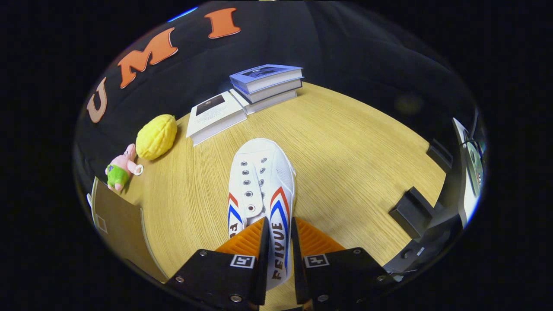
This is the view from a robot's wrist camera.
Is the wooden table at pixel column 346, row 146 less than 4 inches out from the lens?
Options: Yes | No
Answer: No
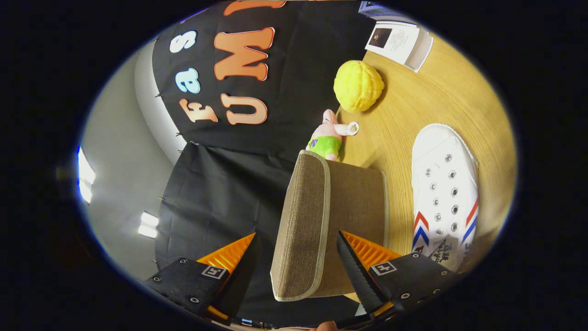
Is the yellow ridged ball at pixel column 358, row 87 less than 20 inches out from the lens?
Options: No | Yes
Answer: Yes
